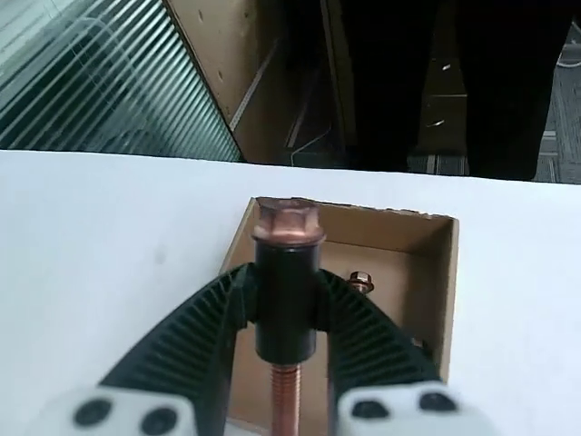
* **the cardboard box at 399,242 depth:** 32 centimetres
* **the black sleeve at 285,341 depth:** 13 centimetres
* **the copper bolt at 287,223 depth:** 12 centimetres
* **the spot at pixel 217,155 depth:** 119 centimetres
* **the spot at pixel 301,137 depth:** 150 centimetres
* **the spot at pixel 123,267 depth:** 37 centimetres
